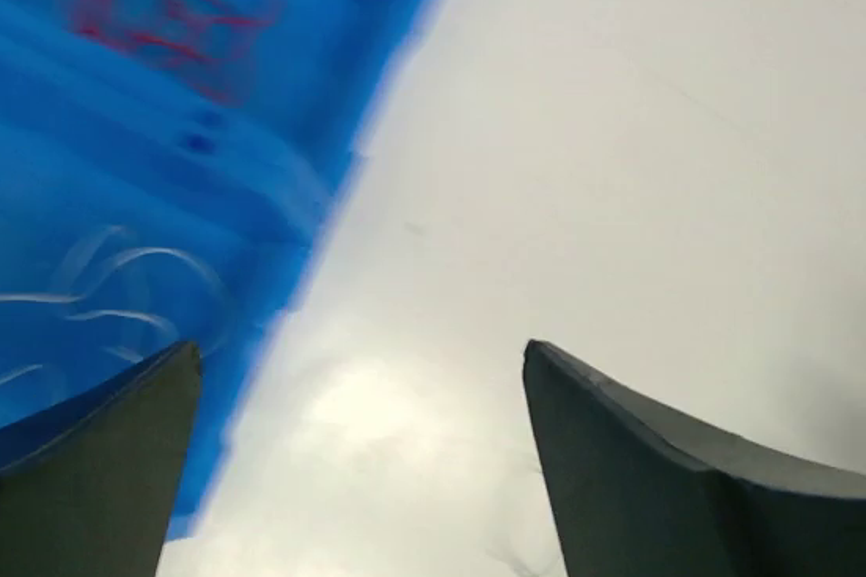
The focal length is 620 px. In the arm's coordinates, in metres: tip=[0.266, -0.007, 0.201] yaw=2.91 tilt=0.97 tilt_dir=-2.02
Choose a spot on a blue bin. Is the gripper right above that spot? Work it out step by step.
Blue bin: at (88, 192)
Where the gripper would land: (273, 334)
Offset right in the picture: about -0.086 m
Offset up in the picture: about 0.070 m
Picture right, in the arm's axes = (cos(yaw), sin(yaw)) = (cos(2.91), sin(2.91)) = (-0.973, 0.230)
Picture up, in the arm's axes = (-sin(yaw), cos(yaw)) = (-0.230, -0.973)
Move = offset right * picture right + offset up * picture up = -0.086 * (-0.973, 0.230) + 0.070 * (-0.230, -0.973) = (0.068, -0.088) m
Goal = tip + move = (0.266, -0.007) + (0.068, -0.088) = (0.334, -0.095) m
Distance to move = sqrt(0.068^2 + (-0.088)^2) = 0.111 m
Lined up (within 0.02 m)? 0.111 >= 0.02, so no
